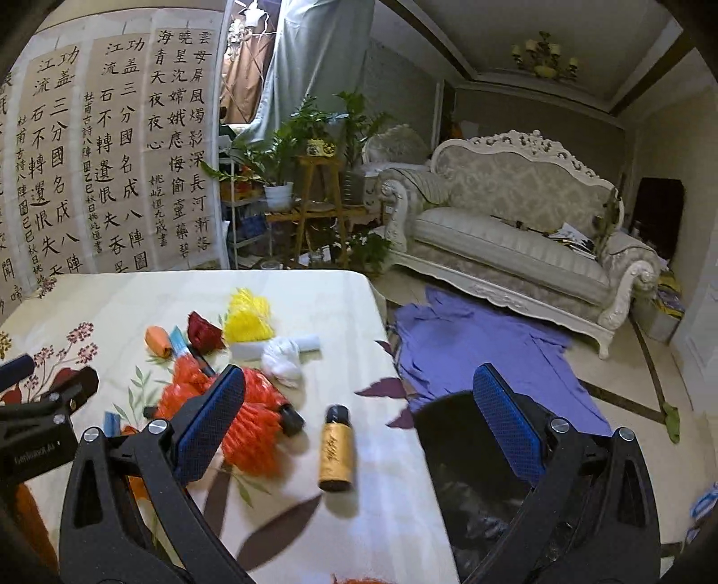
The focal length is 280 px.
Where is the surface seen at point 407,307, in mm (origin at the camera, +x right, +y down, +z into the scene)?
(260, 99, 1514)

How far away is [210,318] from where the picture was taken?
0.32 m

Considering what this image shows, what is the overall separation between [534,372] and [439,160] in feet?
5.93

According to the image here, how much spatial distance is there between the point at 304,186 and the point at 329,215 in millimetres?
204

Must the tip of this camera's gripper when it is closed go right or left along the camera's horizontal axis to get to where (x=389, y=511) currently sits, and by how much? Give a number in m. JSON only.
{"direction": "right", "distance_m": 0.019}

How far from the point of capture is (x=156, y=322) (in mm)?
293

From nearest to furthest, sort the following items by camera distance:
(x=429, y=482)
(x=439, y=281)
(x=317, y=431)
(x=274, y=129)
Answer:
1. (x=429, y=482)
2. (x=317, y=431)
3. (x=274, y=129)
4. (x=439, y=281)

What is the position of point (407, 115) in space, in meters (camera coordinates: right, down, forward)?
(0.681, -2.521, 3.395)

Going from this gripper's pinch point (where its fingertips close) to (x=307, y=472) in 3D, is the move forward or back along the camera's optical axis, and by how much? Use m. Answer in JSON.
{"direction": "forward", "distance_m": 0.037}

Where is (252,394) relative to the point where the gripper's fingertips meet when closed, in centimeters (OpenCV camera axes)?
(-7.4, 3.5, 4.0)

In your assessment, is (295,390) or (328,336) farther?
(328,336)

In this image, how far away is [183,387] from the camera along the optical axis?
0.17 metres

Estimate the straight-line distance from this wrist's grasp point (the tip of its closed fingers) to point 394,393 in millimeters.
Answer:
128

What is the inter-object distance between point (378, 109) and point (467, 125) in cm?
258.0

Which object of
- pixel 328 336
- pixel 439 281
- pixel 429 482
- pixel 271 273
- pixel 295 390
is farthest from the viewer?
pixel 439 281

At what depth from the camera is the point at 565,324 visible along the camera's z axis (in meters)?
1.25

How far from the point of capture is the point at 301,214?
1316mm

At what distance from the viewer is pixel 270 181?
131.0 centimetres

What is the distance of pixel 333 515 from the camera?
138mm

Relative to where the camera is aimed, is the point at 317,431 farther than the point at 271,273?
No

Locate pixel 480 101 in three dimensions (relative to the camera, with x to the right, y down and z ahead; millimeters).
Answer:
(2330, -3650, 4080)

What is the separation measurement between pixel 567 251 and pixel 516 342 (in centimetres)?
58.7

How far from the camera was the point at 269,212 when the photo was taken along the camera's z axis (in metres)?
1.31

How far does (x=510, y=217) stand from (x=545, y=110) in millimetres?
3829

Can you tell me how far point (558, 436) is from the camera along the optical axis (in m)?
0.06

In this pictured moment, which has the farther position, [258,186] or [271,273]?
[258,186]

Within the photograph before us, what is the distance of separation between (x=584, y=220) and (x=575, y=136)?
3.52 m
